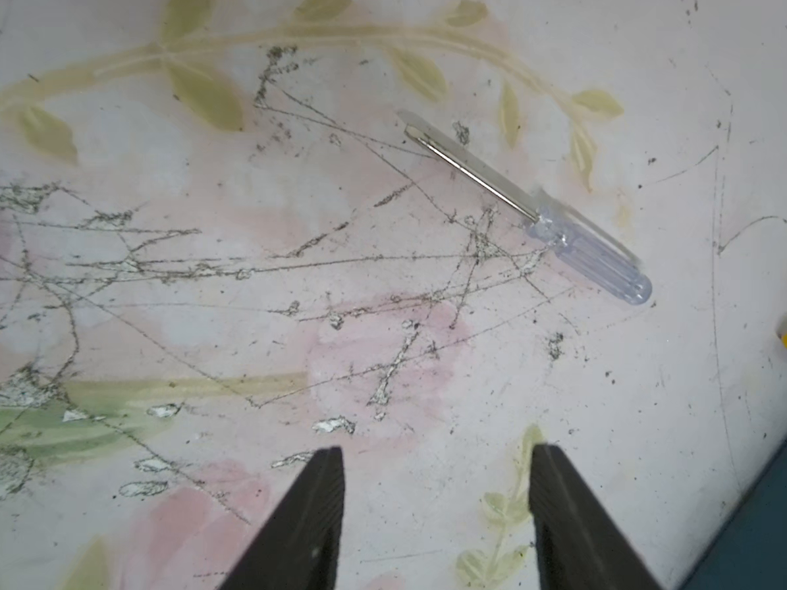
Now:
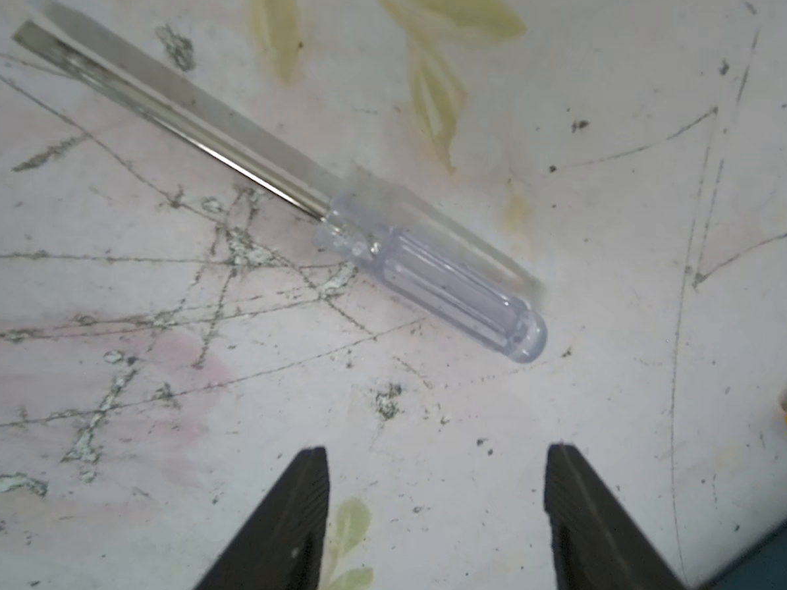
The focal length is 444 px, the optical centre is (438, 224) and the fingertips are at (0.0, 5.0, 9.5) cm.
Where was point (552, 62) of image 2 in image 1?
[637, 127]
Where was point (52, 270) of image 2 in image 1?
[383, 267]
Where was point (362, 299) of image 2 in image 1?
[543, 274]
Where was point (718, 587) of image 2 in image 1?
[759, 488]
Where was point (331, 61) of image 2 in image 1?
[533, 134]
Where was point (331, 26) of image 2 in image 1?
[533, 116]
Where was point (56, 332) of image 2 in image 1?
[379, 308]
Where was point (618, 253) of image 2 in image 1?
[676, 235]
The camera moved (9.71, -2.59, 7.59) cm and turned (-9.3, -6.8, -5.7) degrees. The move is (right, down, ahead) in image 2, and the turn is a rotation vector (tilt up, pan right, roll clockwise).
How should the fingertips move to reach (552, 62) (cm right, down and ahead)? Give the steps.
Same point in image 1: (637, 127)
Lens distortion: small
Corrected for the turn = (637, 127) rotated by (9.3, 6.8, 5.7) degrees = (730, 65)
Parallax in x = 730 − 552 = 178 px
Pixels from centre = 730 − 438 = 292 px
Depth = (focal length × move right − pixels from centre × move ahead) / parallax = (444 × 9.71 − 292 × 7.59) / 178 = (4311.24 − 2216.28) / 178 = 2094.96 / 178 = 11.8 cm
Right of the camera ≈ 3.0 cm
Down from the camera ≈ -4.0 cm
From the fingertips = (right, down, depth) − fingertips = (3.0, -4.0, 11.8) − (0.0, 5.0, 9.5) = (3.0, -9.0, 2.3) cm
Would the fingertips close on that exact spot? no
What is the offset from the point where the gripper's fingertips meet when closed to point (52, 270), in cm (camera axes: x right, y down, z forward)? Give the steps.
Same point in image 1: (383, 267)
Lens distortion: small
Corrected for the turn = (383, 267) rotated by (9.3, 6.8, 5.7) degrees = (436, 192)
Parallax in x = 436 − 52 = 384 px
Pixels from centre = 436 − 438 = -2 px
Depth = (focal length × move right − pixels from centre × move ahead) / parallax = (444 × 9.71 − (-2) × 7.59) / 384 = (4311.24 − (-15.18)) / 384 = 4326.42 / 384 = 11.3 cm
Right of the camera = (x − centre x) × depth / focal length = (52 − 438) × 11.3 / 444 = -9.8 cm
Down from the camera = (y − centre y) × depth / focal length = (270 − 224) × 11.3 / 444 = 1.2 cm
From the fingertips = (right, down, depth) − fingertips = (-9.8, 1.2, 11.3) − (0.0, 5.0, 9.5) = (-9.8, -3.8, 1.8) cm
Would the fingertips close on that exact spot? no
